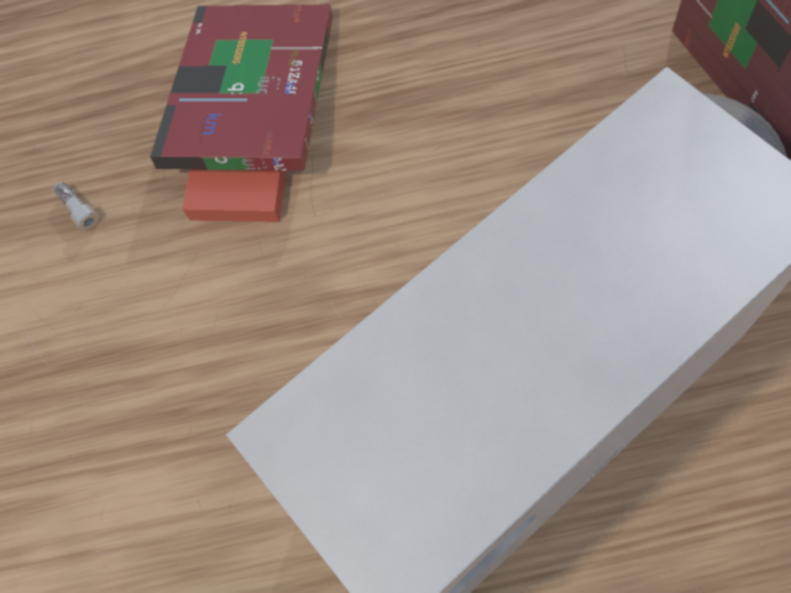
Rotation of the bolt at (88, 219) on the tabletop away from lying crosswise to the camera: 48°
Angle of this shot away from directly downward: 23°
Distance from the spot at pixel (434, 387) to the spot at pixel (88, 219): 10.4 in
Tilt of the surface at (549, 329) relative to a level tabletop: 0°
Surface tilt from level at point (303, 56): 10°
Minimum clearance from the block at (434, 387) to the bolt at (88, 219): 7.5 in
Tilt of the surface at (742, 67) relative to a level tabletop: 90°
